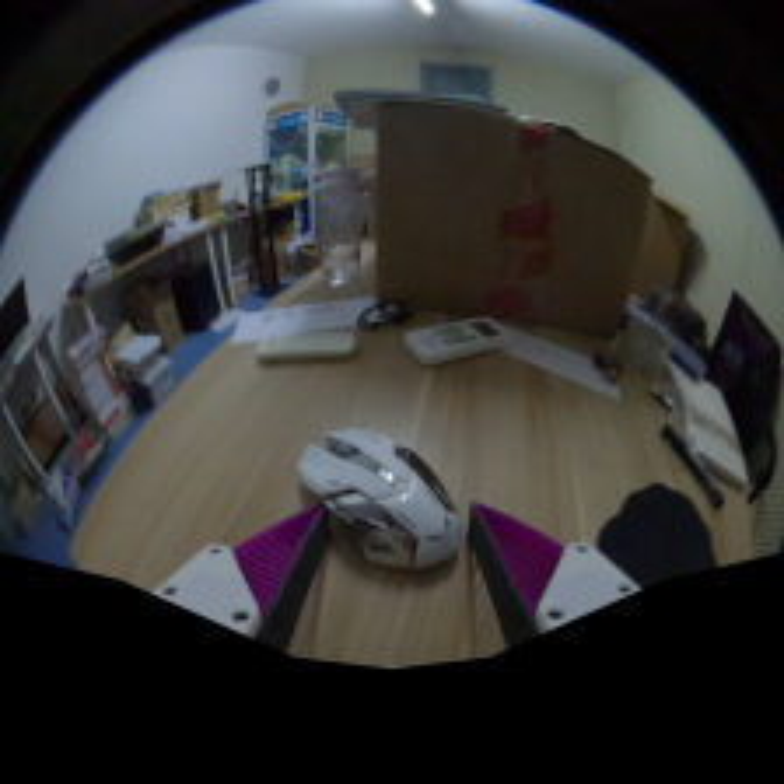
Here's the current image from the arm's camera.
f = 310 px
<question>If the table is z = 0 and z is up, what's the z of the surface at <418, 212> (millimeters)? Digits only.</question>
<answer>149</answer>
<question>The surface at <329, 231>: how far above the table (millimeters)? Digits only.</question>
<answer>103</answer>
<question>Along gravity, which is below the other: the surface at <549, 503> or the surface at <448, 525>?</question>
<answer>surface at <549, 503></answer>
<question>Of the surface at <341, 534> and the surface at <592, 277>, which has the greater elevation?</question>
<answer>surface at <592, 277></answer>
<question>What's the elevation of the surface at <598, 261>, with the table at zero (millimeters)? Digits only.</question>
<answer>127</answer>
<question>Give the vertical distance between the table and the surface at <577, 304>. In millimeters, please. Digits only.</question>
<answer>49</answer>
